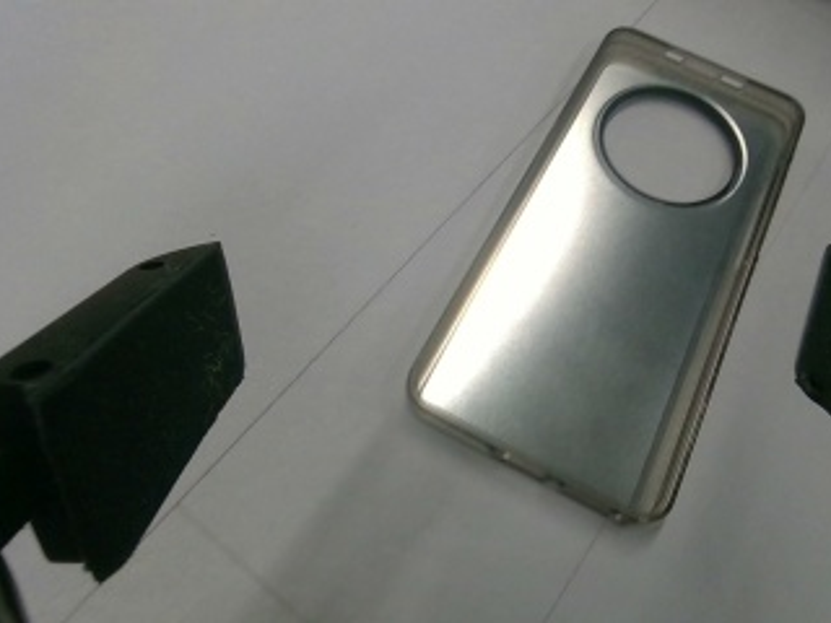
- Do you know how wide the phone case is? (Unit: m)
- approx. 0.083 m
